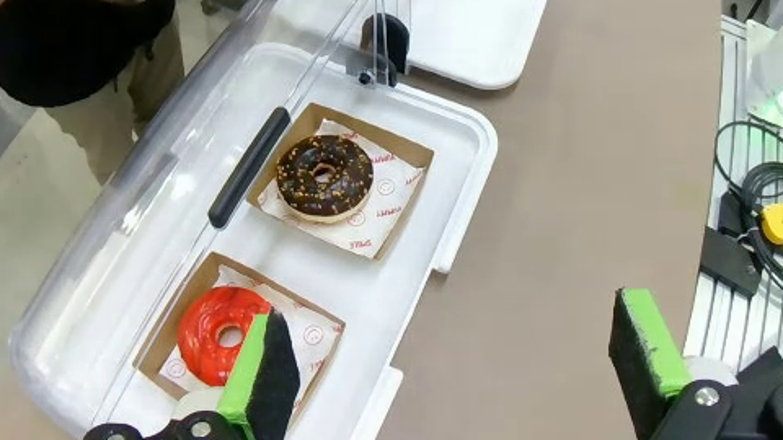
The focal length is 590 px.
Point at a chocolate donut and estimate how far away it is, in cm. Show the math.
Location: (325, 173)
Edge pixels: (278, 179), (372, 179)
Apparent size = 372 − 278 = 94 px
Real size ≈ 9.1 cm
Distance from the camera = focal length × real size / apparent size = 590 × 9.1 / 94 = 57.1 cm
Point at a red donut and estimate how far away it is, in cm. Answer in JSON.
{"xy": [221, 310], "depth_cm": 48.3}
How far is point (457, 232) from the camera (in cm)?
54.1
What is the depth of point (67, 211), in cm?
150.5
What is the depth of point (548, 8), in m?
0.745
